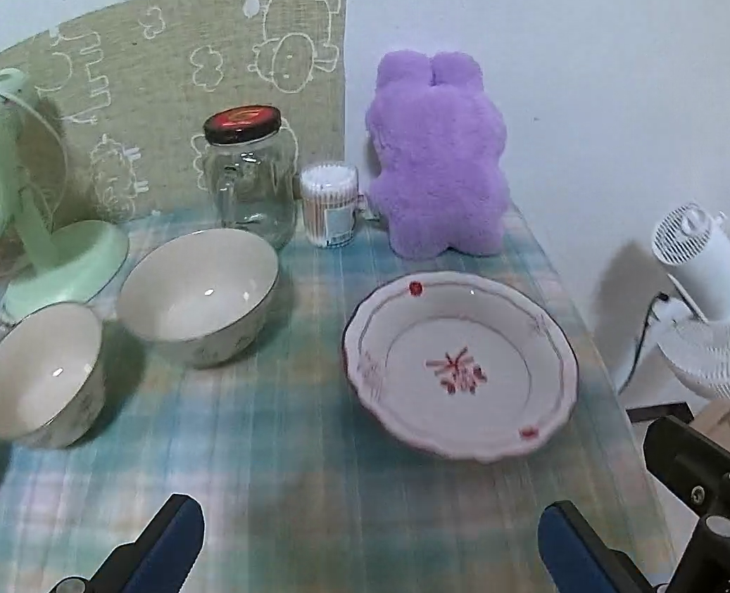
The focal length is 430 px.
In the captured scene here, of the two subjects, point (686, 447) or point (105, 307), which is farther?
point (105, 307)

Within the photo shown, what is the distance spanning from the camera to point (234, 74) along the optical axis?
1.360ft

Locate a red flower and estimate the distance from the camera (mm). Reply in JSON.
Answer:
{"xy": [461, 364], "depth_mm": 333}

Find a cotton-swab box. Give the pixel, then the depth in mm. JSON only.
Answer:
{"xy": [331, 202], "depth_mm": 410}

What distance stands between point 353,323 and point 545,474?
7.08 inches

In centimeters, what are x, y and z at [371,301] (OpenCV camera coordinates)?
(0.5, 0.4, 34.3)

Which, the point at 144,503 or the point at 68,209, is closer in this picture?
the point at 144,503

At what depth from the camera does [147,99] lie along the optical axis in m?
0.414

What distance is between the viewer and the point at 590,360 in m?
0.345

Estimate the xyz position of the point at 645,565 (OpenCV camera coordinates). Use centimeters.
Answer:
(19.9, 17.7, 21.0)

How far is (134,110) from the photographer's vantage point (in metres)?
0.419

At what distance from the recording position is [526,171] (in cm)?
52.8

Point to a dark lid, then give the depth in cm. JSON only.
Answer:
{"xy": [243, 125], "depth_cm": 35.1}

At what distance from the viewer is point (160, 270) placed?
0.330m

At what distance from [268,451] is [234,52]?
1.303 feet

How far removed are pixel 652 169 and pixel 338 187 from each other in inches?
18.38

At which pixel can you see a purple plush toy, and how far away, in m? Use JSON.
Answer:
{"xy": [436, 160], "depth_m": 0.390}

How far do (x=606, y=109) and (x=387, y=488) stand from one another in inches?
20.33

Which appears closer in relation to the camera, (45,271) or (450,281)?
(450,281)

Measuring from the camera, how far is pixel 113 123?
1.384ft

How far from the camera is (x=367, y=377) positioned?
29.4 centimetres
